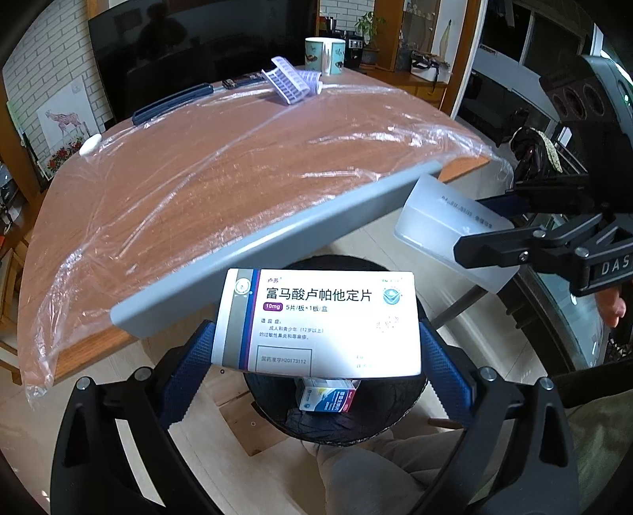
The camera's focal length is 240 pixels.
Operator: depth of the spot at (x=317, y=308)
A rough figure will do.
Robot: Looks like 10 centimetres.
Operator: How far is the smaller box at (x=328, y=396) from where the picture was taken? A rough figure will do.
Robot: 31 centimetres from the camera.
Operator: Which object lies further away from the lens, the black bin at (x=336, y=420) or the white medicine box at (x=321, y=321)?
Robot: The more distant is the black bin.
Operator: What's the distance to the spot at (x=357, y=416) from the camera position? A rough figure will do.
Robot: 28 centimetres.
Operator: Tell me how far into the scene the spot at (x=359, y=339) sits, measured from the camera. A rough figure will do.
Robot: It's about 10 centimetres away.
Operator: Give me the range from the camera to the spot at (x=357, y=295). A rough figure will do.
Robot: 11 centimetres.
Operator: Which one is less deep in the scene, the spot at (x=240, y=215) or the spot at (x=242, y=82)?
Robot: The nearer one is the spot at (x=240, y=215).
Operator: The spot at (x=112, y=271) is how far from the camera? A rough figure will do.
Robot: I'd say 15 centimetres.
